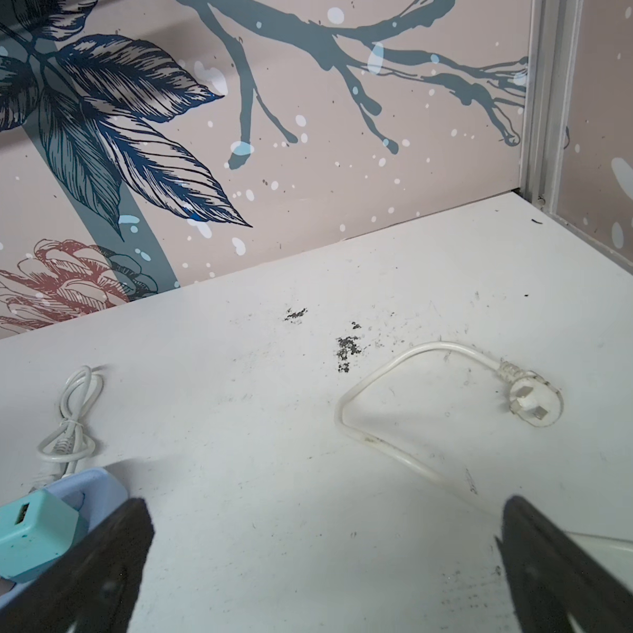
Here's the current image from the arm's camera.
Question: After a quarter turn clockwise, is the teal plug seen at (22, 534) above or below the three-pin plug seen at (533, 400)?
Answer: above

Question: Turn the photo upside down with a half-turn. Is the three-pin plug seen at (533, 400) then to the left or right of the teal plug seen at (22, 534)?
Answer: left

